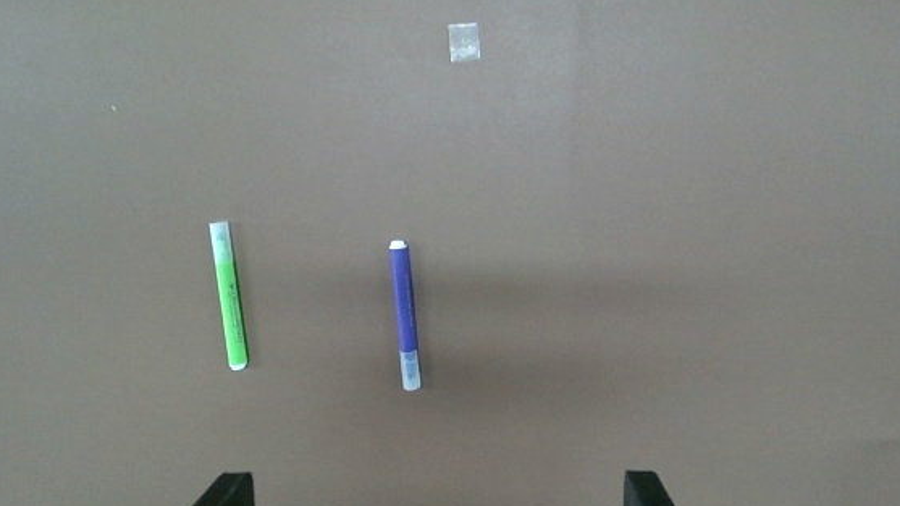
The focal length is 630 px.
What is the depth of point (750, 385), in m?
0.550
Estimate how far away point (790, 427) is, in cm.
55.5
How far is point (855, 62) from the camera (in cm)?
50.3
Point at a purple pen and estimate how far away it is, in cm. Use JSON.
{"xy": [398, 249], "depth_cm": 53.5}
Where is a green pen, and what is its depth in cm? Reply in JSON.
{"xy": [218, 230], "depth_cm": 53.8}
